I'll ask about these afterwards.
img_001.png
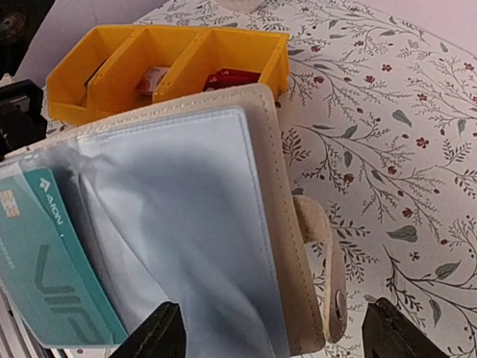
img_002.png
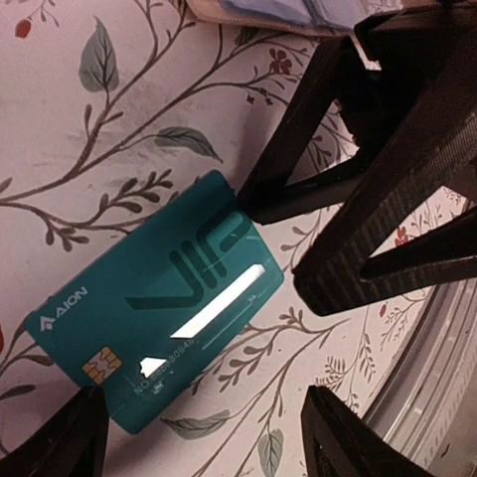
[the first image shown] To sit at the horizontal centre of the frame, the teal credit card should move right.
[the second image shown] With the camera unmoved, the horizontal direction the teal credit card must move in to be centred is right.
